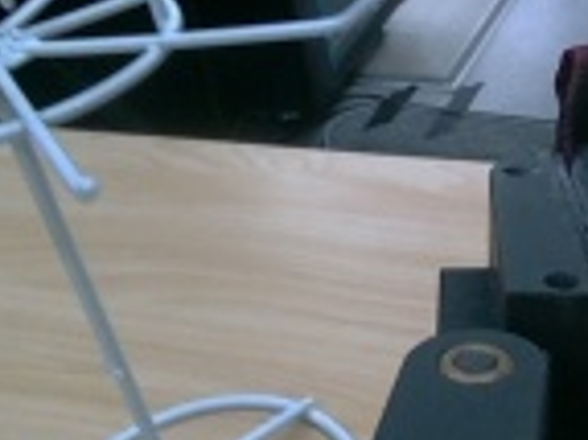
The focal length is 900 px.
Length of the straight line joining pixel column 396, row 67 and pixel column 141, row 104 in meters? Answer in JSON.
Answer:
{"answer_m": 0.540}
At what distance from the camera does pixel column 396, row 67 appear in meters? Answer in JSON.
Answer:
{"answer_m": 1.983}
Find the difference in distance from the camera, pixel column 351, row 59 versus pixel column 2, row 322. I need it in meters. Answer in JSON.
Answer:
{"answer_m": 1.463}
Range to pixel column 166, row 306 in meters? Answer in JSON.
Answer:
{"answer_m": 0.477}
From the camera's point of view, which is nearer: pixel column 141, row 104 or pixel column 269, row 396? Answer in JSON.
Answer:
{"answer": "pixel column 269, row 396"}
Along the viewing direction, how far away is pixel column 343, row 417 in meters? Answer in JSON.
Answer:
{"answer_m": 0.388}
